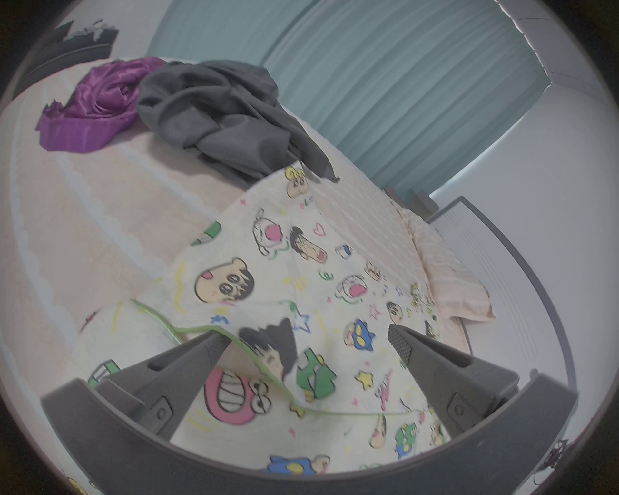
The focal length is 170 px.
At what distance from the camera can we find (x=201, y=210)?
0.15 metres

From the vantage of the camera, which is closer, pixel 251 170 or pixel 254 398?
pixel 254 398

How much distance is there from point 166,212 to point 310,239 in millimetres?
170

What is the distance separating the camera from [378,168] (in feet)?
4.19

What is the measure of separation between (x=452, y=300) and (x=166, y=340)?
710 mm

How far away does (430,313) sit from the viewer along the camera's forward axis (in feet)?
1.18

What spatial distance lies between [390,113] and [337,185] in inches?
43.46

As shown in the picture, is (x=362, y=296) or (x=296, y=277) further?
(x=362, y=296)

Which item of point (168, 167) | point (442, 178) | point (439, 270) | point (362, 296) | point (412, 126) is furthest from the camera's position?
point (442, 178)

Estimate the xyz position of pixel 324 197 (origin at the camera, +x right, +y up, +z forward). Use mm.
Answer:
(32, 110, 351)

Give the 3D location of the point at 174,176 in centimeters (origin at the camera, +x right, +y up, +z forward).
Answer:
(-14.9, 8.0, 14.6)

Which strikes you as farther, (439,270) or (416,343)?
(439,270)

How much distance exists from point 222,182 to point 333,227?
0.19m

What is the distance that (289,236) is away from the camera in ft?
0.67

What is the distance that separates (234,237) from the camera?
6.03 inches

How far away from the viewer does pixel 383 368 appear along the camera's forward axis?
0.17m

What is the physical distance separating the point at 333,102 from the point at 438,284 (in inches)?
52.31

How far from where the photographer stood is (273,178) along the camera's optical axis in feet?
0.60

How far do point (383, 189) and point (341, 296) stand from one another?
148.7 cm

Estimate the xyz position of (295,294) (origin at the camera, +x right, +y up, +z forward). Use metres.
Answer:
(-0.014, -0.047, 0.163)

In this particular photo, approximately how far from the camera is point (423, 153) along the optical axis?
1111mm

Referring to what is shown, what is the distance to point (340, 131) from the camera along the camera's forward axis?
1122 mm

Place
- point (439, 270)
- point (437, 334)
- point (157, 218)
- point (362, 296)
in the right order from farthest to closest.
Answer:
point (439, 270)
point (437, 334)
point (362, 296)
point (157, 218)
